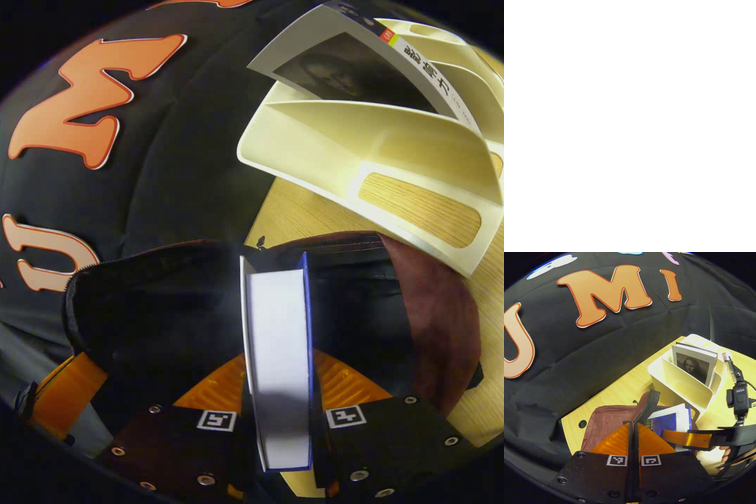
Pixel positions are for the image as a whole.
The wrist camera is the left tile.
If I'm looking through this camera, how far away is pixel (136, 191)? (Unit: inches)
15.5in
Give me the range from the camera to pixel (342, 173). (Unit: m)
0.275m
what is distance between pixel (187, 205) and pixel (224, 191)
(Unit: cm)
8.7cm
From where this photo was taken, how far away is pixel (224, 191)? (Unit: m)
0.477m
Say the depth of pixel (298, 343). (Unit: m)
0.089m
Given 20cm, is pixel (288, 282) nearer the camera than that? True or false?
true
